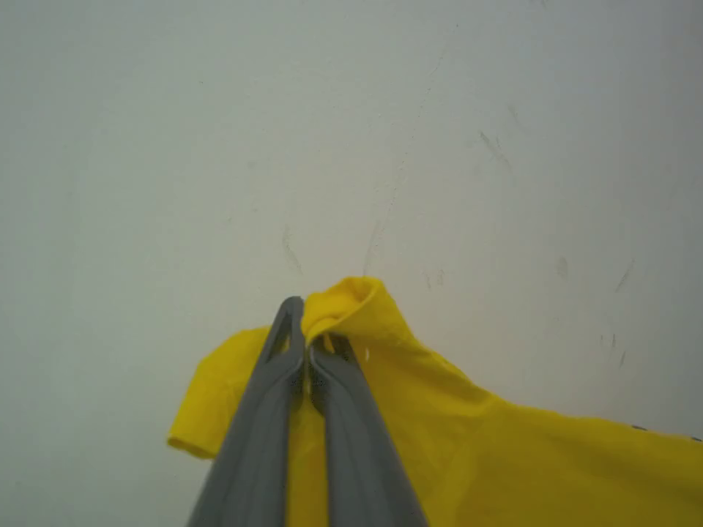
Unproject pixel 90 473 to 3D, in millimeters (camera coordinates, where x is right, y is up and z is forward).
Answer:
(-170, -137, 219)

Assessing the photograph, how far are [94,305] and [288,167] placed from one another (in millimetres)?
141

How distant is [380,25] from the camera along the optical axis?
0.774 feet

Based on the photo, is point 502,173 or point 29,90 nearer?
point 29,90

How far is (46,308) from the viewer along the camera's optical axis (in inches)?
7.66

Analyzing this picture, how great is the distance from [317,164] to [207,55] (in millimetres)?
89

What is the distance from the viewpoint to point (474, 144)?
232 millimetres

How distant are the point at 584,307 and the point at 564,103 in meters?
0.143

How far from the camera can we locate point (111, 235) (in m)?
0.195

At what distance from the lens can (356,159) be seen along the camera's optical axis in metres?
0.217

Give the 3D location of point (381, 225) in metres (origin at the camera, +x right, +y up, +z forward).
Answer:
(0.018, 0.024, 0.229)

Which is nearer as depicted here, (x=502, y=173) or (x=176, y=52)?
(x=176, y=52)

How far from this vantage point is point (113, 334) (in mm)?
206

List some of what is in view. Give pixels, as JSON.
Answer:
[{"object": "mustard-yellow short-sleeved cotton T-shirt", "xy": [436, 418]}]

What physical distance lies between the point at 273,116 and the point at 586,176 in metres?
0.210

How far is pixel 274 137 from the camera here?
0.205 metres

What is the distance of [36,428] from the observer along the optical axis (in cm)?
20.6
